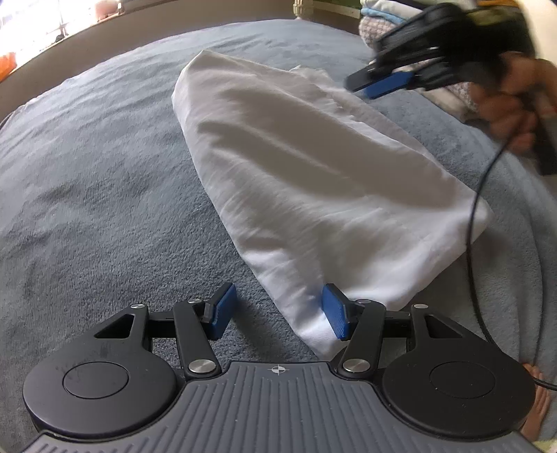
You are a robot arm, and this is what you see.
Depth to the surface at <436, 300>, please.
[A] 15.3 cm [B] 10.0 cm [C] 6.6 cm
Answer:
A
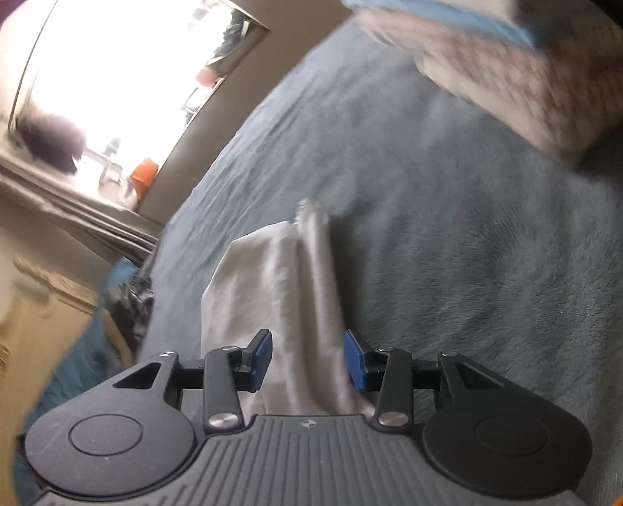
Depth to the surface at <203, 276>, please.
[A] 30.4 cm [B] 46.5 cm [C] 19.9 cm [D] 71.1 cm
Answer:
B
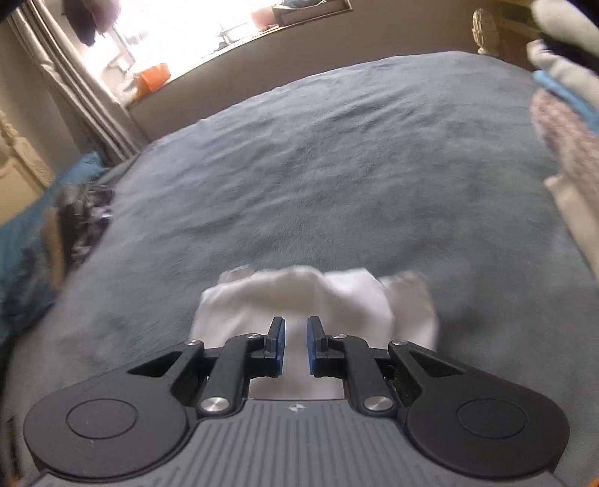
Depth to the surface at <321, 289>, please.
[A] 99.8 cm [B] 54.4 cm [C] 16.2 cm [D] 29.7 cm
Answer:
C
